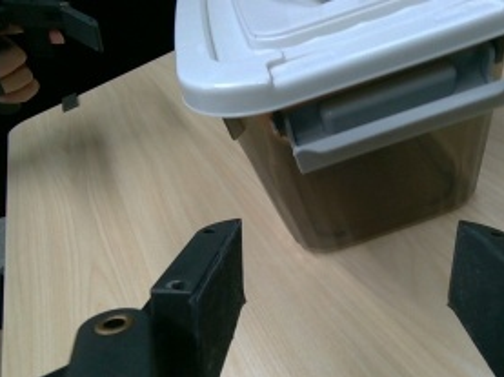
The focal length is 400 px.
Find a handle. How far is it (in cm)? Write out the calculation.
Position in the image: (446, 91)
Endpoints: (292, 144), (490, 76)
Size in pixels = √((490 − 292)² + (144 − 76)²) = 209 px
True size ≈ 8.9 cm
Depth = focal length × true size ÷ size in pixels = 400 × 8.9 ÷ 209 = 17.0 cm
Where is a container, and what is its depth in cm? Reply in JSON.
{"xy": [355, 88], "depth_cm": 16.2}
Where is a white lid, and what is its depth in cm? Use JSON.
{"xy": [383, 33], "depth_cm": 15.3}
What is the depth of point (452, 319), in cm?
20.6
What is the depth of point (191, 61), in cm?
16.8
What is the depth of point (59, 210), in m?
0.363
